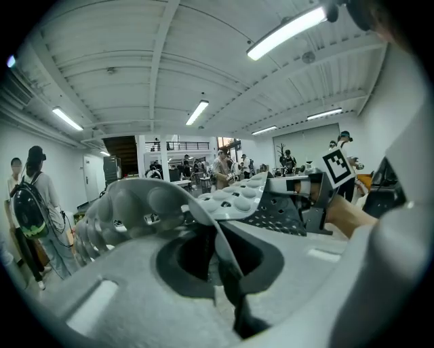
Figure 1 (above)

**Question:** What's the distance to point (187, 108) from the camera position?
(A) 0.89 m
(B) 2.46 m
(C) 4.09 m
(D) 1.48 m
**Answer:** B

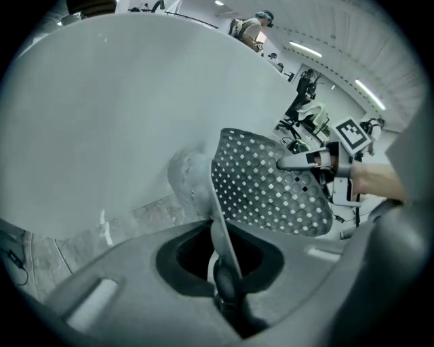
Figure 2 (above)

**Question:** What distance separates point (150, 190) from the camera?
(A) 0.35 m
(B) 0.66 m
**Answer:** A

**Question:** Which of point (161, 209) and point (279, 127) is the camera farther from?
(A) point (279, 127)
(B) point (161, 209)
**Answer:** A

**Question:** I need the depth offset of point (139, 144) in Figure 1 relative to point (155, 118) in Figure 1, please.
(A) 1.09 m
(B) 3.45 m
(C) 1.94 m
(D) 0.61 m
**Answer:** D

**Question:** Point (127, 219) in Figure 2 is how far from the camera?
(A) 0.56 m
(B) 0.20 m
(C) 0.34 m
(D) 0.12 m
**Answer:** C

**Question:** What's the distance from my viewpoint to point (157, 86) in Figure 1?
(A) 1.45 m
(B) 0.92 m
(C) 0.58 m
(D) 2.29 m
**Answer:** A

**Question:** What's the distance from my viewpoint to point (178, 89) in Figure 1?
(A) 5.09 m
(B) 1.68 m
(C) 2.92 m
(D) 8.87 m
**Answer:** B

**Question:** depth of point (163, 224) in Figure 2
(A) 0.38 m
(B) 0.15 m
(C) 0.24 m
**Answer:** A

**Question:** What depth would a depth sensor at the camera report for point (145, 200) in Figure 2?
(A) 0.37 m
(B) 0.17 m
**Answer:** A

